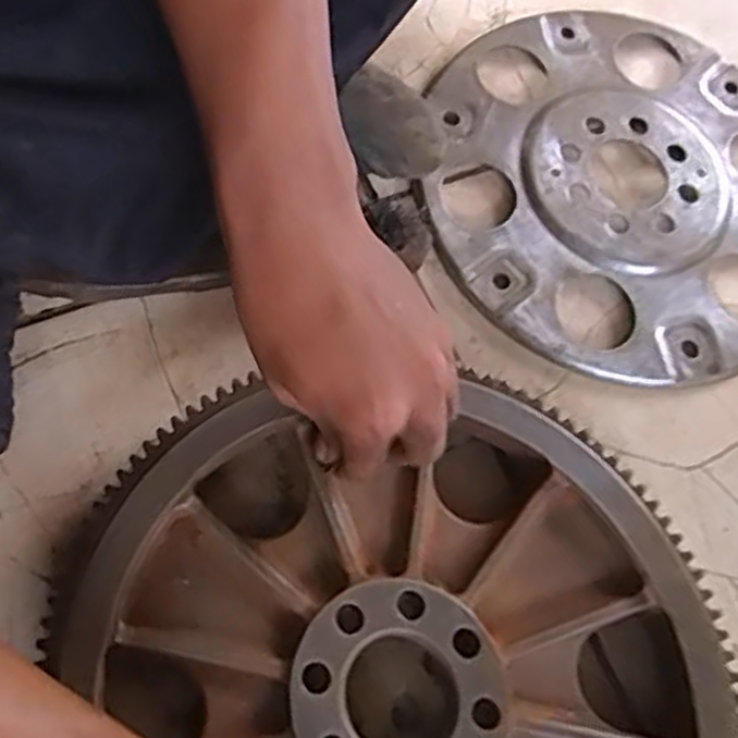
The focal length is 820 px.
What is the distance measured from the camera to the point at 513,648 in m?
0.410

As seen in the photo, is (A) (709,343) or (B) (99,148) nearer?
(B) (99,148)

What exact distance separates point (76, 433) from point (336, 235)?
0.204m

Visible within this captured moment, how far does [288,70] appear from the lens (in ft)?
0.996

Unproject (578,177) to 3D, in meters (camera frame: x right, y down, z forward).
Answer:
(0.130, -0.123, 0.532)

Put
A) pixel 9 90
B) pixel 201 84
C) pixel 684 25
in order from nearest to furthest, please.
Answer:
pixel 201 84 → pixel 9 90 → pixel 684 25

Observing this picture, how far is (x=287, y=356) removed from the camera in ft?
1.078

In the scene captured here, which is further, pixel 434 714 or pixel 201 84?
pixel 434 714

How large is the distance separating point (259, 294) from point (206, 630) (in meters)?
0.166

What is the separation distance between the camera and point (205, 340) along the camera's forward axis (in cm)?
45.7

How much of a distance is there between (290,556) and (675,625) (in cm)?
18.1

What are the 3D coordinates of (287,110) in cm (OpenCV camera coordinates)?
(-3.2, -10.1, 30.7)

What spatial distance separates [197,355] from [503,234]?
0.667ft

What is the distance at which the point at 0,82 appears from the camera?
1.154 ft

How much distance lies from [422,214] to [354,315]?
0.208 metres

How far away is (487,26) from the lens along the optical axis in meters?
0.573

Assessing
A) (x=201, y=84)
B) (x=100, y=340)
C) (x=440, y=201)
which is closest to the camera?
(x=201, y=84)

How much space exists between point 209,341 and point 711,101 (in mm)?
384

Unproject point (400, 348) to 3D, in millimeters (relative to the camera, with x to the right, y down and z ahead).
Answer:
(11, -9, 329)

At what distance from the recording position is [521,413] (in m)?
0.441

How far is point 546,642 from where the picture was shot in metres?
0.414

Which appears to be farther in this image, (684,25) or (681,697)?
(684,25)

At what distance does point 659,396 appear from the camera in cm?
50.8
